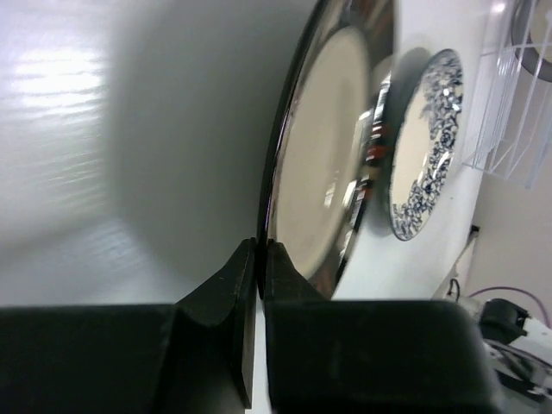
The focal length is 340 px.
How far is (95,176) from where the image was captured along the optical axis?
13.3cm

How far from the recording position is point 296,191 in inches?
8.19

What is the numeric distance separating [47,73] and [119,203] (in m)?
0.054

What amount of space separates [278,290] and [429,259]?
60.3cm

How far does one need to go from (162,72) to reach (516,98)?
36.50 inches

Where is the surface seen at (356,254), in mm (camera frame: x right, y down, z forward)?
(80, 48, 351)

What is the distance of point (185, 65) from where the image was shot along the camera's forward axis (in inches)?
5.88

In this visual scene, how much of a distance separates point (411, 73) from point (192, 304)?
0.337 metres

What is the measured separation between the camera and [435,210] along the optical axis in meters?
0.563

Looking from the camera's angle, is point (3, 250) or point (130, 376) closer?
point (130, 376)

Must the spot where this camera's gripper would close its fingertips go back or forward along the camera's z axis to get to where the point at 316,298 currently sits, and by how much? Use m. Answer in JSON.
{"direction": "back", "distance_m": 0.064}

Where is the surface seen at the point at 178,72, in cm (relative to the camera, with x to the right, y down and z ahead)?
(-4.4, -6.0, 14.8)

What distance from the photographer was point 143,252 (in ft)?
0.521

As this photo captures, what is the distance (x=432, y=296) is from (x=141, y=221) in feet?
2.366

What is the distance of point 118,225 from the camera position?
0.146 metres

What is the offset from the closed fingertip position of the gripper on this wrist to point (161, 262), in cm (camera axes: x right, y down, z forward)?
(-5.2, 0.9, 1.9)

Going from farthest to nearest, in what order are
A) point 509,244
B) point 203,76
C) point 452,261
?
point 509,244, point 452,261, point 203,76

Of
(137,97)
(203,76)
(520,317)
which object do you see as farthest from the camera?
(520,317)

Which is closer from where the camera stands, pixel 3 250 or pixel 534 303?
pixel 3 250

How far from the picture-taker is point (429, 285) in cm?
68.0

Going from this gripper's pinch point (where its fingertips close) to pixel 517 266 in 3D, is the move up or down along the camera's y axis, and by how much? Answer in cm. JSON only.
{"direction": "down", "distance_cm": 15.4}

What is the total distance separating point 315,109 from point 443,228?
54.4cm

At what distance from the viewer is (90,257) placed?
0.140 meters

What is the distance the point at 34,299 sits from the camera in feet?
0.420

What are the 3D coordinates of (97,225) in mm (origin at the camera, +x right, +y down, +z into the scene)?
(-75, 8, 139)

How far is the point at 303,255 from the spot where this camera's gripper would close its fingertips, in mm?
82
